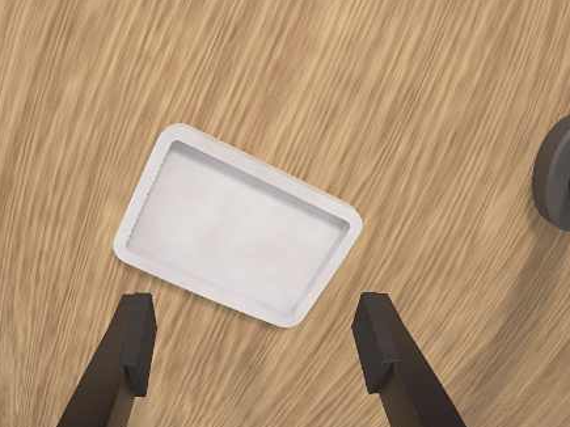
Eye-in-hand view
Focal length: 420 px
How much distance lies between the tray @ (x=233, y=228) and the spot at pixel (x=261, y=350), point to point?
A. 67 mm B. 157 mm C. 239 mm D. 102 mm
D.
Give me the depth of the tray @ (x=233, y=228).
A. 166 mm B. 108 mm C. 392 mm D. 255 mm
D.
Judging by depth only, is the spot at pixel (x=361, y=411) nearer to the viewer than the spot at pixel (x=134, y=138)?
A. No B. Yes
A.
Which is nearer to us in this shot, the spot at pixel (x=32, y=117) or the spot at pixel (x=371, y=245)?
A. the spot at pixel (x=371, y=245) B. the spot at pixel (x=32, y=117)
B.
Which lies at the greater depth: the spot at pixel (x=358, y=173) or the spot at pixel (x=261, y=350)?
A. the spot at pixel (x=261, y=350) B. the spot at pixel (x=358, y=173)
A.
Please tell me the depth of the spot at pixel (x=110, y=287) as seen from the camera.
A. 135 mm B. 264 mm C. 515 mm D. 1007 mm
B.
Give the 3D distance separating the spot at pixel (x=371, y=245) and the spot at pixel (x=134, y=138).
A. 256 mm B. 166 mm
B.
